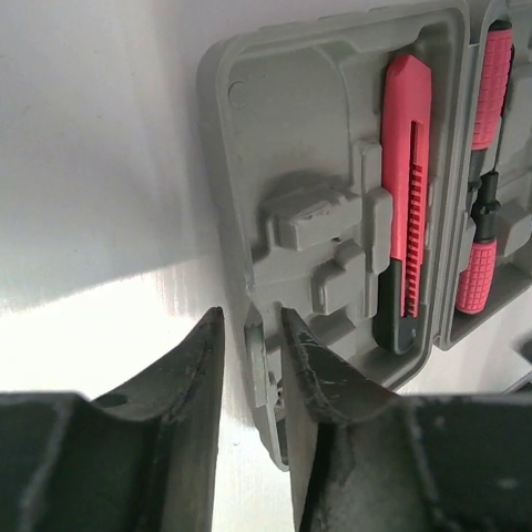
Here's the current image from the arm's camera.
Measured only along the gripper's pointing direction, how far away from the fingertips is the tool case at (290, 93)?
6.7 cm

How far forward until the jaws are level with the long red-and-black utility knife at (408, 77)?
9.0 cm

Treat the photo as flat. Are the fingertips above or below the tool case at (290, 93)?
below

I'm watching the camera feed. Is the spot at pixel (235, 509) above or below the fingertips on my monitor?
below

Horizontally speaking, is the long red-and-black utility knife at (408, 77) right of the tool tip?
yes

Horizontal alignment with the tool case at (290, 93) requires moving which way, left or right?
right

